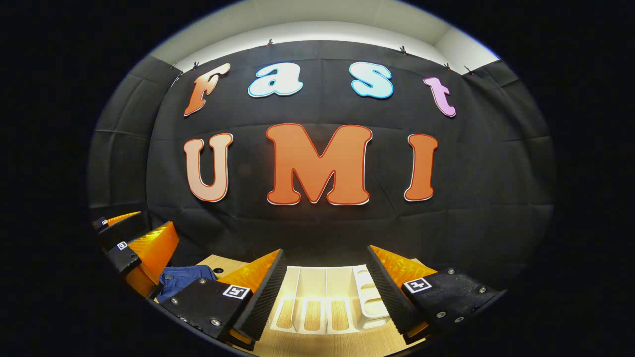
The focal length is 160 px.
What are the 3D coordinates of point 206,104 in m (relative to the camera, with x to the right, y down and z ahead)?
(-0.495, -0.390, 0.490)

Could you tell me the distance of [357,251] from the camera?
582 mm

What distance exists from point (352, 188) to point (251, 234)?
457mm

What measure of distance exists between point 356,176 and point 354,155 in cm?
7.6

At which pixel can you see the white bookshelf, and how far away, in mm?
(324, 299), 410 mm

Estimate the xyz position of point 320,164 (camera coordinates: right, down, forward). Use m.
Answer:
(0.007, -0.065, 0.506)

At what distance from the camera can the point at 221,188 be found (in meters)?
0.54

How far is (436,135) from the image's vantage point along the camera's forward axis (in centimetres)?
48.3

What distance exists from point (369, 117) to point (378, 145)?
0.12 m

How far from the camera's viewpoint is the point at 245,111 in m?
0.50

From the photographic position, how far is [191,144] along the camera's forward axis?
501mm

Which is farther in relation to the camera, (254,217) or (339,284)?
(254,217)

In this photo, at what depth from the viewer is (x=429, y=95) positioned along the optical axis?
46.3 centimetres

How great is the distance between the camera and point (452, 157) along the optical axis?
0.49 meters

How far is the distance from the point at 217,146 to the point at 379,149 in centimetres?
60.0

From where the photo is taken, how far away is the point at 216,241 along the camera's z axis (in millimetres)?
574
